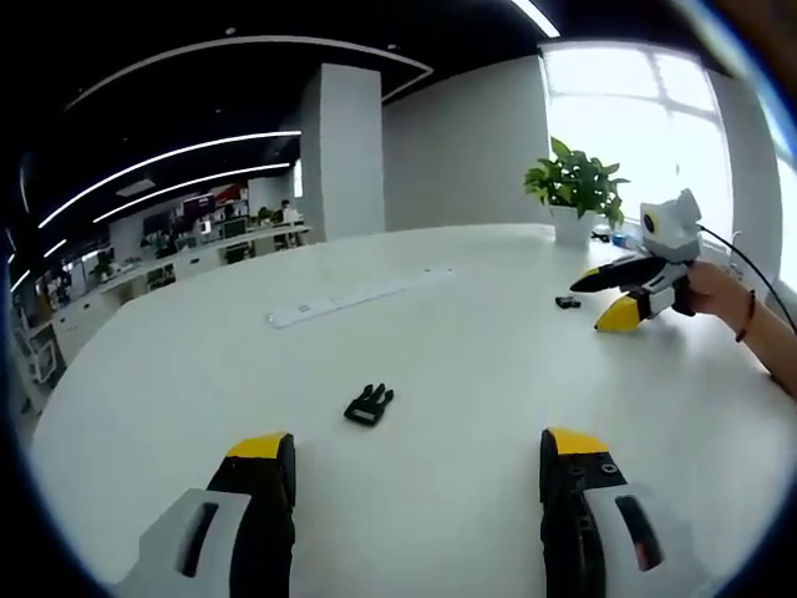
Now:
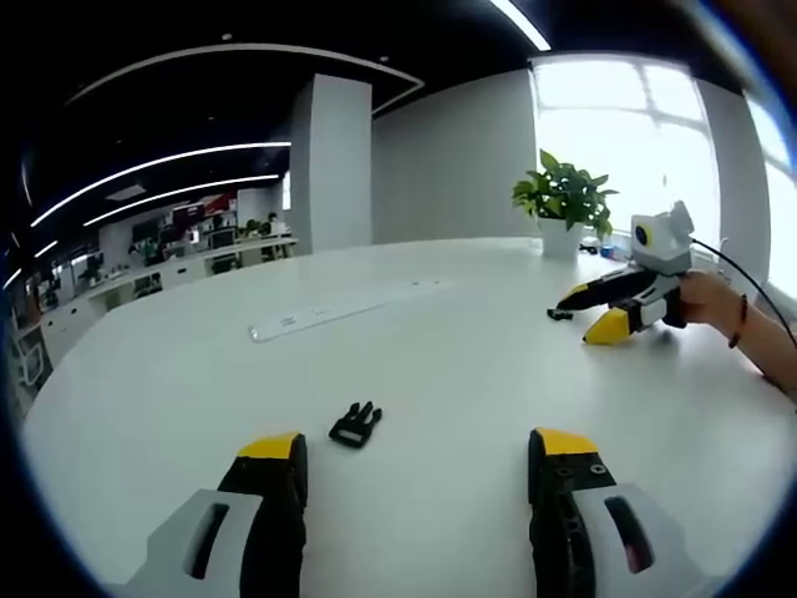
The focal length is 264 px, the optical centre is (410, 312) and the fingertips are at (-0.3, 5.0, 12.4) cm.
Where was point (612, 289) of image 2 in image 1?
[622, 273]
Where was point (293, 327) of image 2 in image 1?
[308, 313]
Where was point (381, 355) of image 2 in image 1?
[393, 341]
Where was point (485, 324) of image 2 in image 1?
[494, 311]
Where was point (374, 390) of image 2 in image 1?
[386, 374]
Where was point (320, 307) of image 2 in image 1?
[335, 294]
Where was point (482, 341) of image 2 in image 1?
[491, 328]
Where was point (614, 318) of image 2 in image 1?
[624, 306]
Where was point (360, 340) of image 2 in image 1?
[373, 326]
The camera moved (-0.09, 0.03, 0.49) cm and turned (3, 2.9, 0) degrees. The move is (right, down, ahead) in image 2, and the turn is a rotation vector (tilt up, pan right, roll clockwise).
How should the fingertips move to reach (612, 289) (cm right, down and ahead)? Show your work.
In image 1: (622, 273)
Lens distortion: too large to triangulate
Depth ~ 23.6 cm
Right of the camera ~ 23.1 cm
Down from the camera ~ -2.6 cm
Offset = (right, down, depth) - fingertips = (23.1, -2.6, 23.6) - (-0.3, 5.0, 12.4) = (23.4, -7.6, 11.2) cm
Between the fingers? no
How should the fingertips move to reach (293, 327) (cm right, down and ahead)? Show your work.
In image 1: (308, 313)
Lens distortion: small
With the camera's turn undone = (308, 313) rotated by (-3, -2.9, 0) degrees = (292, 327)
Parallax in x = 292 - 293 = -1 px, too small to triangulate
Depth ~ 23.9 cm
Right of the camera ~ -11.4 cm
Down from the camera ~ 1.4 cm
Offset = (right, down, depth) - fingertips = (-11.4, 1.4, 23.9) - (-0.3, 5.0, 12.4) = (-11.1, -3.6, 11.5) cm
Between the fingers? no
